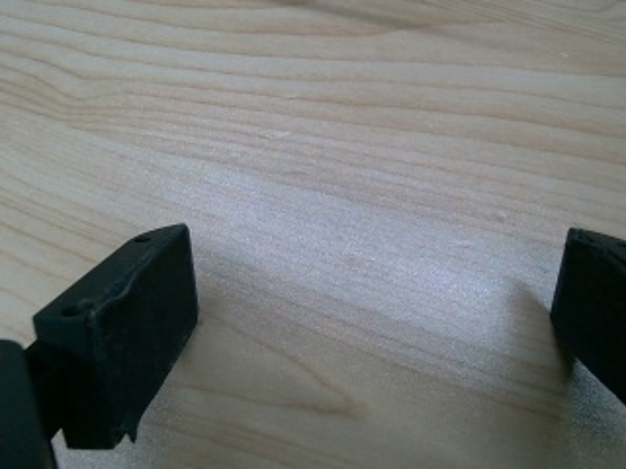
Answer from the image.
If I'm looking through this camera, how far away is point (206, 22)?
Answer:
Approximately 0.149 m.
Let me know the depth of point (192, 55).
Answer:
Roughly 0.142 m from the viewpoint.
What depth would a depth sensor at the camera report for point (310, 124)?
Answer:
Looks like 0.126 m.
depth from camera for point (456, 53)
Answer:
0.136 m or so.
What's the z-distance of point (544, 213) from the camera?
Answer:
I'd estimate 0.109 m.
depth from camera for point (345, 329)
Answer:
I'd say 0.099 m.
